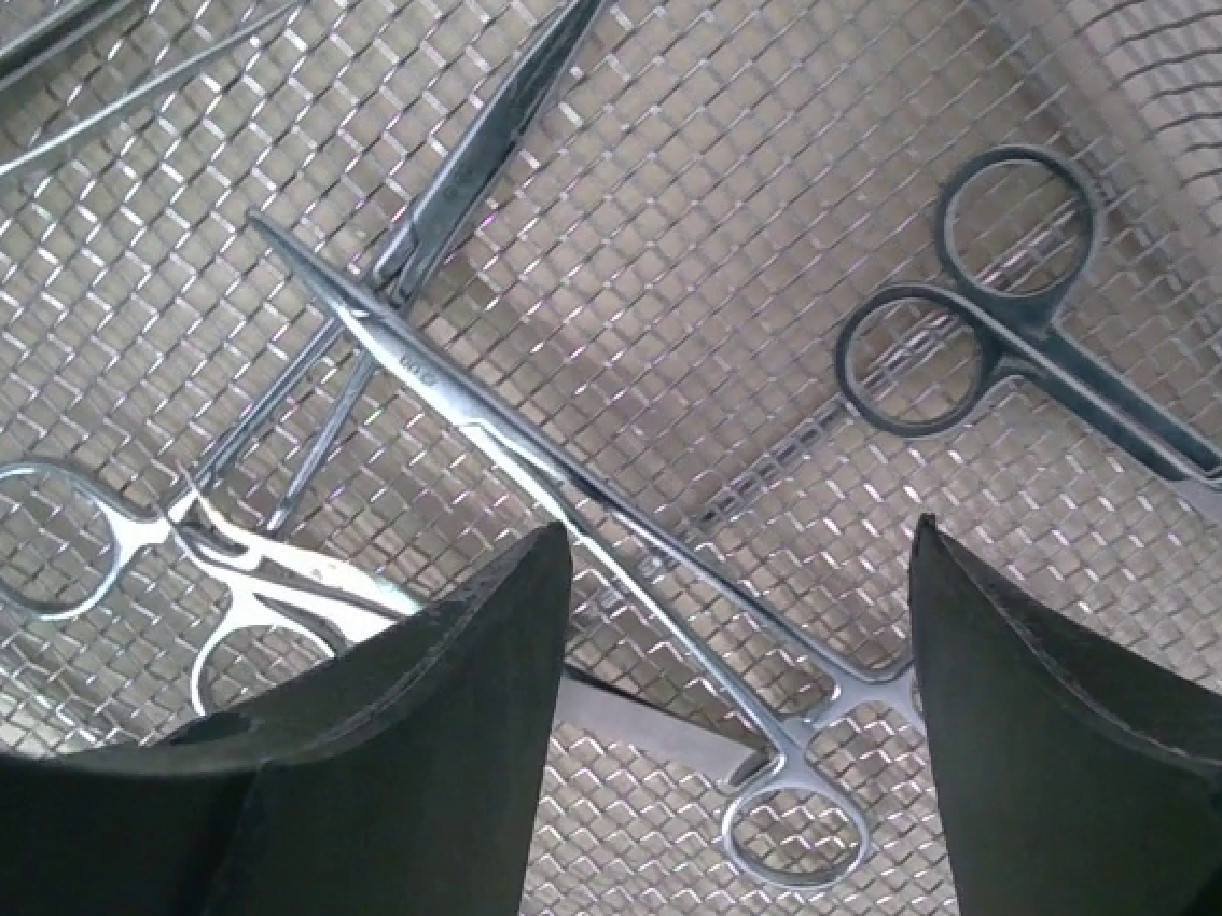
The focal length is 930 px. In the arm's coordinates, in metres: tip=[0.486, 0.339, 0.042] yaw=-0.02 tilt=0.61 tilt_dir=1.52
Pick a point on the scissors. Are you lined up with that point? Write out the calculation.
Scissors: pixel (1026, 350)
Where the gripper would land if lowered straight down: (735, 499)
Gap right in the image ≈ 0.049 m
Gap up in the image ≈ 0.028 m
Image right, in the arm's axes = (cos(yaw), sin(yaw)) = (cos(-0.02), sin(-0.02)) = (1.000, -0.020)
Image up, in the arm's axes = (-sin(yaw), cos(yaw)) = (0.020, 1.000)
Move = gap right × image right + gap up × image up = 0.049 × (1.000, -0.020) + 0.028 × (0.020, 1.000) = (0.050, 0.027) m
Target = tip + move = (0.486, 0.339) + (0.050, 0.027) = (0.536, 0.366) m
Length of the move = √(0.050² + 0.027²) = 0.057 m
Lined up (within 0.02 m)? 0.057 ≥ 0.02, so no
